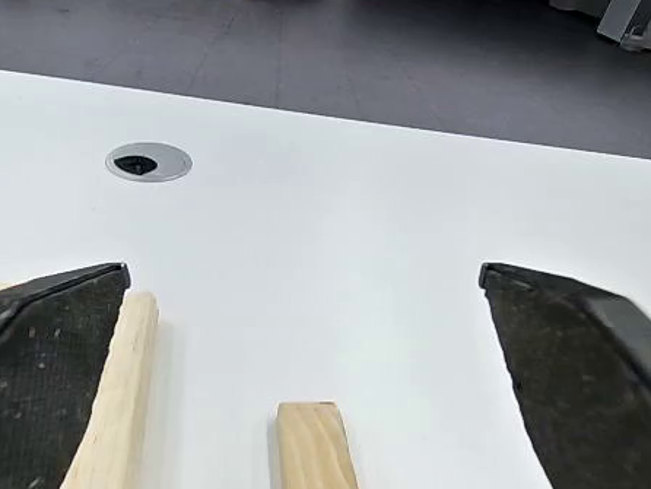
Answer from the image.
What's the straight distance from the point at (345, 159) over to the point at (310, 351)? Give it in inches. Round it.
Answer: 8
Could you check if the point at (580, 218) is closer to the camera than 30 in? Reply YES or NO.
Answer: YES
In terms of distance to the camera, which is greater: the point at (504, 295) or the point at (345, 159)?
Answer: point at (345, 159)
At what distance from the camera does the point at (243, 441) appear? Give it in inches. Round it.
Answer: 7
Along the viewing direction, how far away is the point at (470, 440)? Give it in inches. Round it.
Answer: 8
